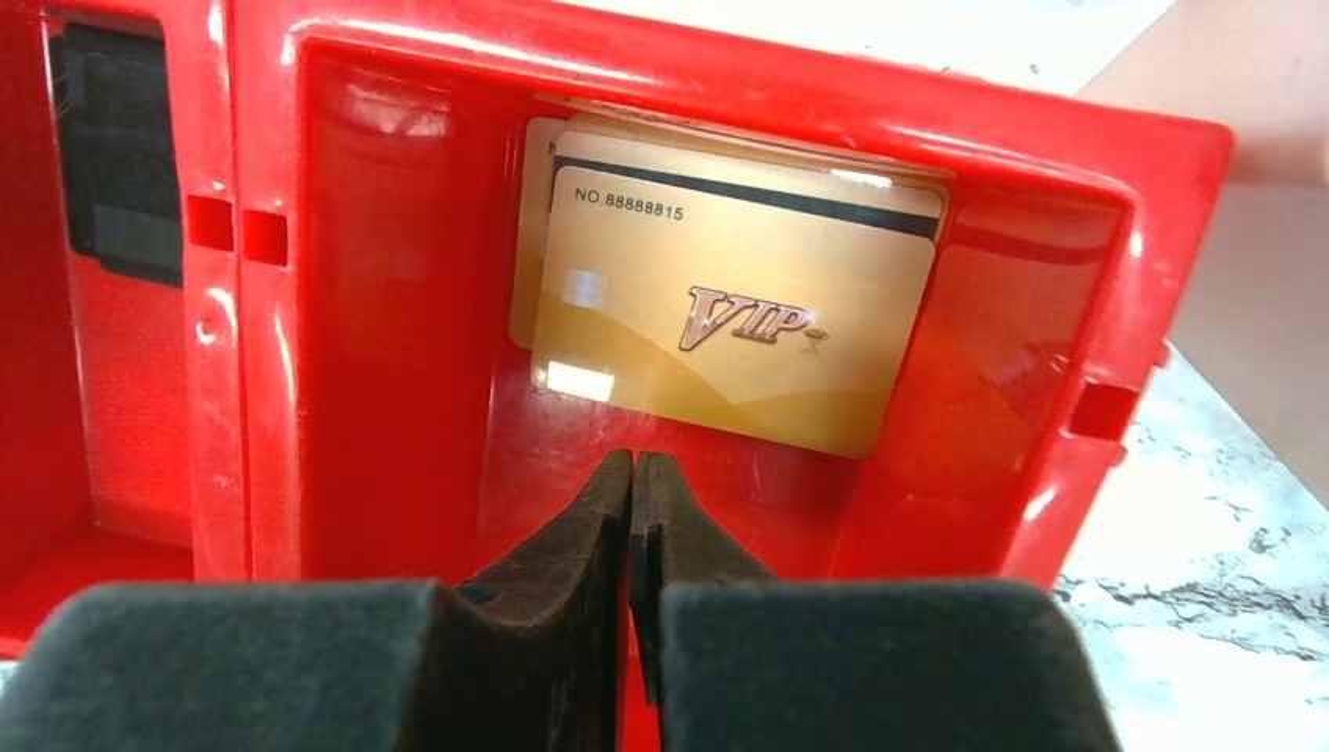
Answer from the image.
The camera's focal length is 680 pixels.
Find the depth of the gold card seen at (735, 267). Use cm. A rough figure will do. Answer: 15 cm.
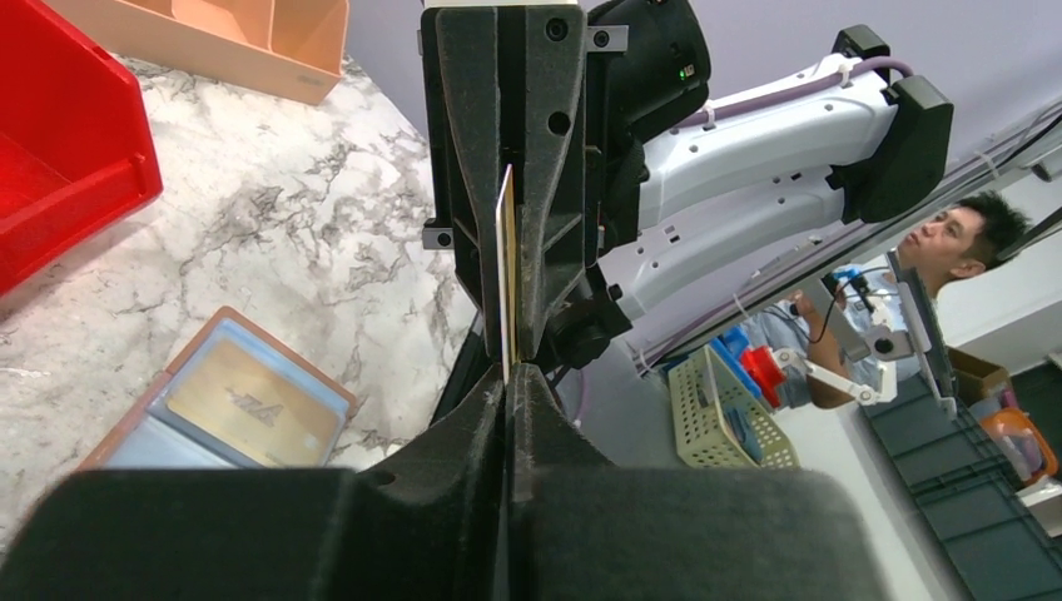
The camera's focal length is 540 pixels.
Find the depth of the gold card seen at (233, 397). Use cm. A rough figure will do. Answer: 30 cm.
